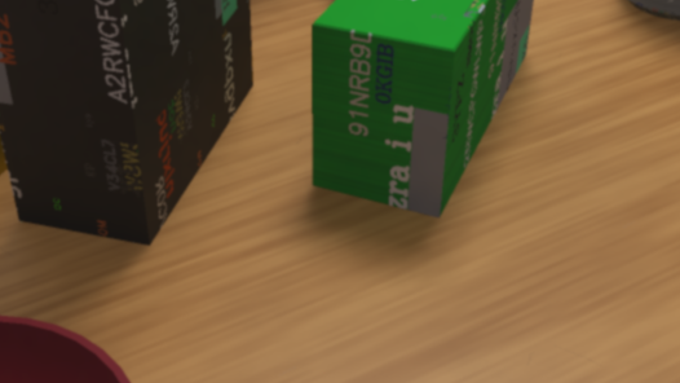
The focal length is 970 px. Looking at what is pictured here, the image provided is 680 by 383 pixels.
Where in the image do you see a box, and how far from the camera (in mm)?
(423, 53), 395 mm

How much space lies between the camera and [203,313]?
388 millimetres

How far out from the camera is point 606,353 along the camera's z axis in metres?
0.376

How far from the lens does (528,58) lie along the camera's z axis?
1.839 feet

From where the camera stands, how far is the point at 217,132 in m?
0.485

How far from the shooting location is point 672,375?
36.8 centimetres

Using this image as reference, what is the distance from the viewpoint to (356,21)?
0.409 metres

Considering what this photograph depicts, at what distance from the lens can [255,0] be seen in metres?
0.620
